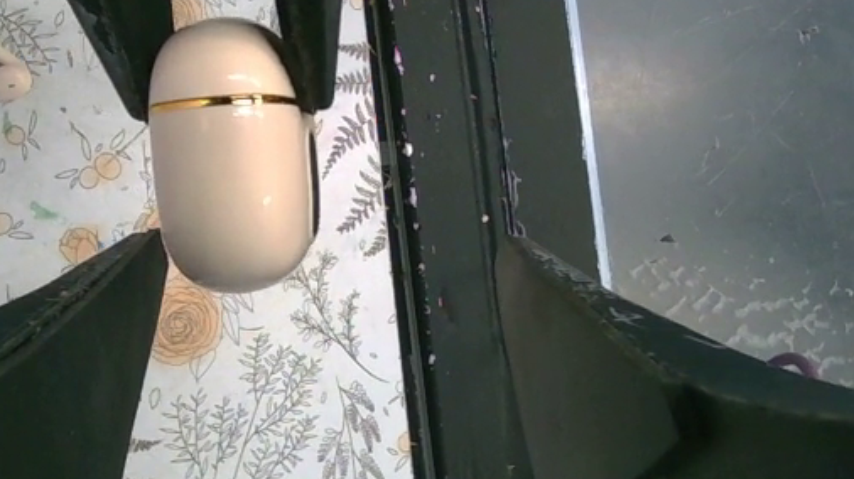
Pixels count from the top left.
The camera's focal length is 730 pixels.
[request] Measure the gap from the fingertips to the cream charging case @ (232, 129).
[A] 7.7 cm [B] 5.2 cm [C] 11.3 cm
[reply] B
